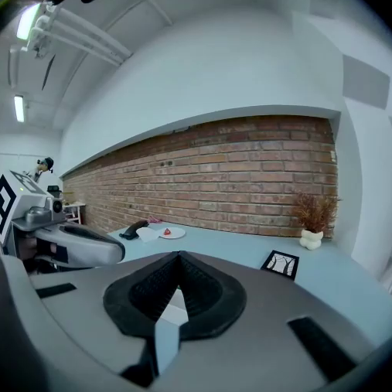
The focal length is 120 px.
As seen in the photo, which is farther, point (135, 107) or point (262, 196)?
point (135, 107)

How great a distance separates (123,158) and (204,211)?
3.081 feet

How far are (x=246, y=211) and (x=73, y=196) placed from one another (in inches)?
105.21

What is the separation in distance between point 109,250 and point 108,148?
4.148 ft

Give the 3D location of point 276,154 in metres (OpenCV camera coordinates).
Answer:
(0.444, -0.223, 0.567)

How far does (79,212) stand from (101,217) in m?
0.727

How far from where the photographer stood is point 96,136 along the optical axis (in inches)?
39.97

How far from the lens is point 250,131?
1.984 feet

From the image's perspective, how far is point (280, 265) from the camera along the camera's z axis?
327mm

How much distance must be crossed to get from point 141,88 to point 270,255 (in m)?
1.396

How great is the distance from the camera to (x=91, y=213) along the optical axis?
1.423 metres

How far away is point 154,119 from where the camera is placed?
2.232 ft

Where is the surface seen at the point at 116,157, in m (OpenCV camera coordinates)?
(-0.854, -0.425, 1.053)

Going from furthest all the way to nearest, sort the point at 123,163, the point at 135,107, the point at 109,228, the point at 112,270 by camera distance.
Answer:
the point at 109,228
the point at 123,163
the point at 135,107
the point at 112,270

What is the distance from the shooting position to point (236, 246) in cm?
51.0

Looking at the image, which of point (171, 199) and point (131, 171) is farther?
point (131, 171)

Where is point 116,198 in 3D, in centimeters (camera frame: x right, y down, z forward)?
(-85.6, 2.7, 108.6)

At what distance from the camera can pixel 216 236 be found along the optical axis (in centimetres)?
61.4

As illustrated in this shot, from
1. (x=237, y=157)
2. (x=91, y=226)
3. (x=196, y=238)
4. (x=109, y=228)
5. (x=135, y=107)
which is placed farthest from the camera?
(x=91, y=226)

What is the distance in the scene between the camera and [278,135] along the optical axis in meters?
0.551

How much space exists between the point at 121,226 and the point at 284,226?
1.409m

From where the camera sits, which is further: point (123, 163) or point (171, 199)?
point (123, 163)

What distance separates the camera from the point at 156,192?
86.9 centimetres
